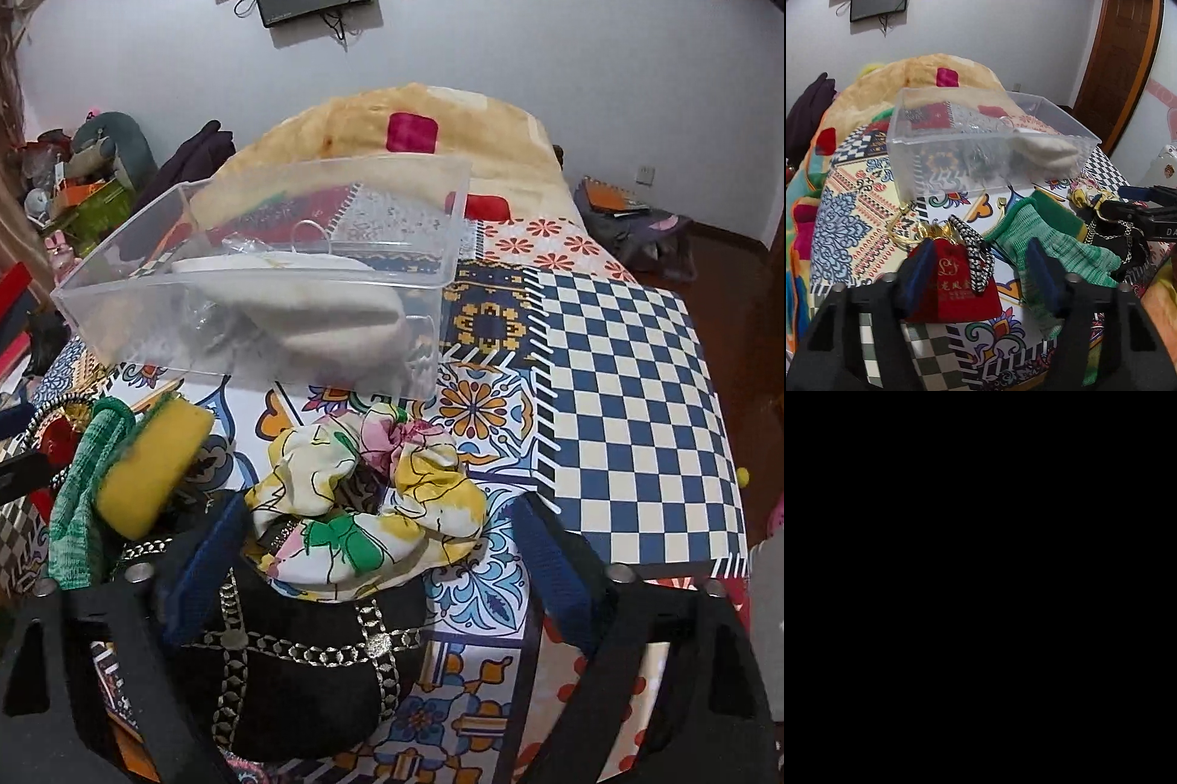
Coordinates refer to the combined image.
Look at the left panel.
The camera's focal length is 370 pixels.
What's the distance to the yellow-green sponge at x=153, y=465 from the camera position? Answer in a sentence.
=> Its depth is about 12.6 cm.
What's the distance to the spot at x=392, y=286 from the camera position? Answer in a sentence.
=> Its depth is about 12.6 cm.
What's the distance to the spot at x=389, y=295 from the camera position? Answer in a sentence.
=> Its depth is about 13.0 cm.
